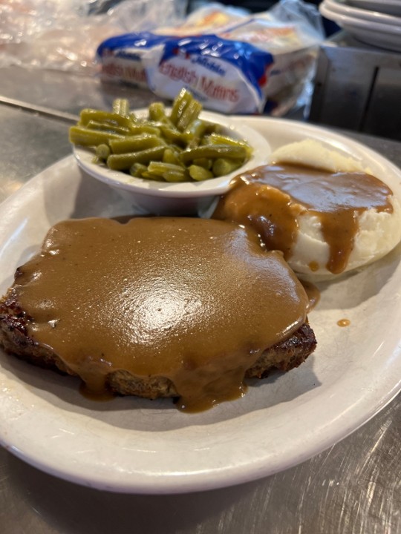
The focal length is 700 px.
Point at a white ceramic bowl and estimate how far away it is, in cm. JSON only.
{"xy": [183, 190], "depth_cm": 39.3}
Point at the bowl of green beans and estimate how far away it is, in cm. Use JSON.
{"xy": [166, 153], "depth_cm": 40.7}
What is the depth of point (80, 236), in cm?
35.8
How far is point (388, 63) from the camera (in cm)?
53.9
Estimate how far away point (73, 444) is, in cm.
29.1
